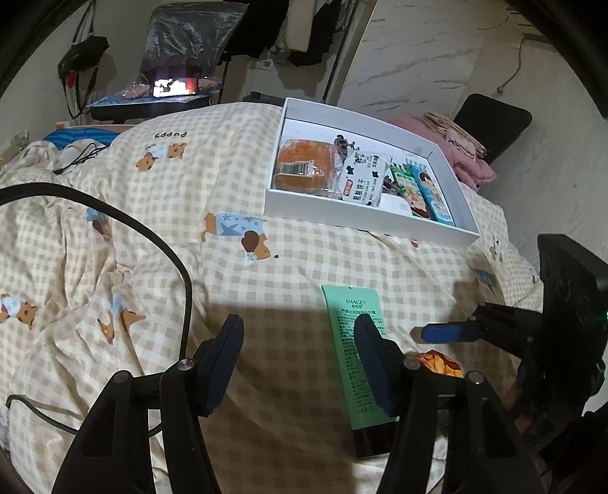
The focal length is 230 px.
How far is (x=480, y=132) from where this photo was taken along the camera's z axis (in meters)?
0.67

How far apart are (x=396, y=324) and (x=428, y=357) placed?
0.205 feet

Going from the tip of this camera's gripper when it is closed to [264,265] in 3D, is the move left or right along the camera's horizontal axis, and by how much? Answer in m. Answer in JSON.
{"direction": "left", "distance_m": 0.029}

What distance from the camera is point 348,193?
9.03 inches

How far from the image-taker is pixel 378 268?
0.734 ft

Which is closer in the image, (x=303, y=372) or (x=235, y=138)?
(x=303, y=372)

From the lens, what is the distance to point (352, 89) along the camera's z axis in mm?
976

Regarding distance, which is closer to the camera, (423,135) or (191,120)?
(191,120)

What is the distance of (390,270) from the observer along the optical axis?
0.23 m

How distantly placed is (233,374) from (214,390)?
8.2cm

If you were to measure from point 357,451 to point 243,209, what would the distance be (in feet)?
0.74

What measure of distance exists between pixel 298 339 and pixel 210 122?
0.31m

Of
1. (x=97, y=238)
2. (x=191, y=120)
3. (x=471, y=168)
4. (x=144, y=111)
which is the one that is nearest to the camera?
(x=97, y=238)

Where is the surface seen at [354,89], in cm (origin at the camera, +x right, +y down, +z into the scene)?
(30.0, -90.6, 97.7)

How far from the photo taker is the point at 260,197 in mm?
233

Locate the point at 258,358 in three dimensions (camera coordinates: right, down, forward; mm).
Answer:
(-28, 71, 155)

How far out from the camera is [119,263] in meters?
0.20

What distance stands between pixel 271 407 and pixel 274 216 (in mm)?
167

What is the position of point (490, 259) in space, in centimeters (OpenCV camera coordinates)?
(32.5, 0.0, 29.6)

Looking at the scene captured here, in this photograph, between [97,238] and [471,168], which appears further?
[471,168]

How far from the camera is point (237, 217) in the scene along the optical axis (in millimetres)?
215

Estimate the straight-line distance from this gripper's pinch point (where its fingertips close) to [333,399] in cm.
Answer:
7.2

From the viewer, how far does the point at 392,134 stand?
315 mm

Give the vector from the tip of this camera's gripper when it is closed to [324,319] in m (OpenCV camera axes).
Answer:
(0.021, 0.012, 0.047)

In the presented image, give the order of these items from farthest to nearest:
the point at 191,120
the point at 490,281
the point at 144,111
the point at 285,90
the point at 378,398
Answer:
the point at 285,90
the point at 144,111
the point at 191,120
the point at 490,281
the point at 378,398

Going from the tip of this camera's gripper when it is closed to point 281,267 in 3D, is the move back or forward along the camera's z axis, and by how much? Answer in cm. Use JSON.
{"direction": "forward", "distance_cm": 7.0}

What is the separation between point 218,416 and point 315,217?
0.617 feet
